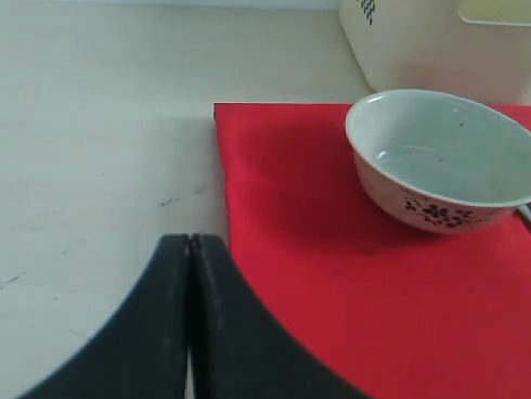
1. whats the distance to the bowl seen at (442,158) from the gripper fingers
In cm, please. Number only.
33.5
